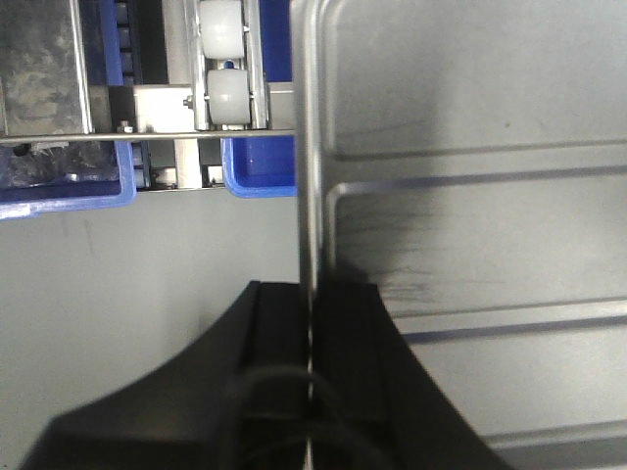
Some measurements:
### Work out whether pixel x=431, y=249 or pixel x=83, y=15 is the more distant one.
pixel x=83, y=15

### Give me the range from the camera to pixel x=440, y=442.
63 mm

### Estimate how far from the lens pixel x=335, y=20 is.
113 mm

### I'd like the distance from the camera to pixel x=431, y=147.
121 mm

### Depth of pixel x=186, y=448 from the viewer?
52 mm

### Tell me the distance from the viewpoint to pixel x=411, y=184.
123 mm

